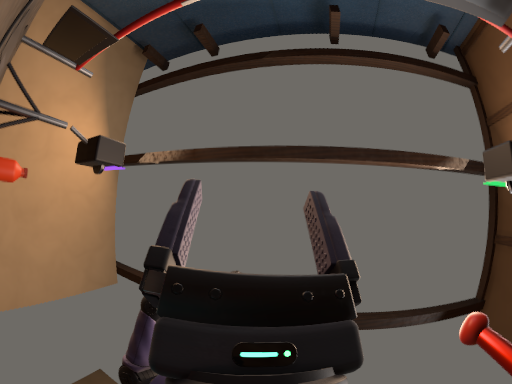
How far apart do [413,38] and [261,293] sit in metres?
3.416

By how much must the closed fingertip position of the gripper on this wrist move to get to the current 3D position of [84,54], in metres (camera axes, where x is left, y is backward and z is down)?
(0.670, -0.320, -0.540)

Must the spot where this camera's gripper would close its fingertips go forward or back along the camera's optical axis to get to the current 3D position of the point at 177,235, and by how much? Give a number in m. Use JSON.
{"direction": "back", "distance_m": 0.043}

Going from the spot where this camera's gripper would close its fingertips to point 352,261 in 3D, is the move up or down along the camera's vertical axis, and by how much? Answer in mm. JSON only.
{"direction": "down", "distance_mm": 31}

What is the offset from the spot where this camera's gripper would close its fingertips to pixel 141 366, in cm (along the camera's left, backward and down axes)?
(28.6, -18.1, 43.5)

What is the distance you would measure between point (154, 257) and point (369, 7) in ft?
9.592

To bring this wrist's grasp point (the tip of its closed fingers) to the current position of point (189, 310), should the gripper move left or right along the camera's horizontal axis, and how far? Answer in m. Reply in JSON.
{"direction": "left", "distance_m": 0.020}

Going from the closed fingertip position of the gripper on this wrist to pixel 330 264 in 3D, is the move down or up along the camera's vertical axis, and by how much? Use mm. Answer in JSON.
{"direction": "down", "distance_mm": 32}

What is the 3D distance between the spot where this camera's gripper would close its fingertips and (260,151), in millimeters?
1768

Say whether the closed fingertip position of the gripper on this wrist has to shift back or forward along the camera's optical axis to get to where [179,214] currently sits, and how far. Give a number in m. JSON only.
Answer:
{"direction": "back", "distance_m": 0.034}

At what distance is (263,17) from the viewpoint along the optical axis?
190.0 cm

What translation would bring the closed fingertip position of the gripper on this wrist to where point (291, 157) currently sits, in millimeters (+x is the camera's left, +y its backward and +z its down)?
(-319, -1643, -311)

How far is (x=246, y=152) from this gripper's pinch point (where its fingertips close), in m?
1.805

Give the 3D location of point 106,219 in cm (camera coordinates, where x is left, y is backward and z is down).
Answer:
(200.7, -218.0, 36.9)

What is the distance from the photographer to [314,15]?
1.760 metres

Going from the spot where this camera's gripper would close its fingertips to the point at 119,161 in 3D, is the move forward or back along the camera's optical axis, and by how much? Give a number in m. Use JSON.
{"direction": "forward", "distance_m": 0.737}

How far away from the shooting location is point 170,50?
97.99 inches

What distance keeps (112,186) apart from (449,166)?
3.983 m

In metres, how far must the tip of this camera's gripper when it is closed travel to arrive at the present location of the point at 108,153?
0.998

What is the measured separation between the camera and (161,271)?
0.230 feet
